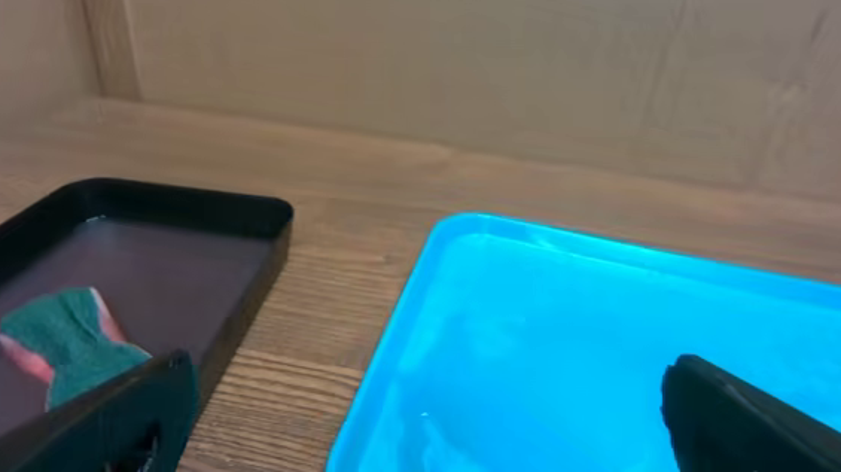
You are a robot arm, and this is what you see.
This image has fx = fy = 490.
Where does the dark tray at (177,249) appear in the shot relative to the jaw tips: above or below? Above.
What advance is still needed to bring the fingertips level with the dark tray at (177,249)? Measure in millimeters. About 255 millimeters.
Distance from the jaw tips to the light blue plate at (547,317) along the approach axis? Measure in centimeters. About 21.3 centimeters.
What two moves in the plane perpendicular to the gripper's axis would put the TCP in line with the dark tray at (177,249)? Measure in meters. Left by 0.201 meters / down by 0.126 meters.
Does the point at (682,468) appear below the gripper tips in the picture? Yes.
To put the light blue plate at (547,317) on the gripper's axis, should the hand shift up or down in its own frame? Down.
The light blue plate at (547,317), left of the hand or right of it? Right.
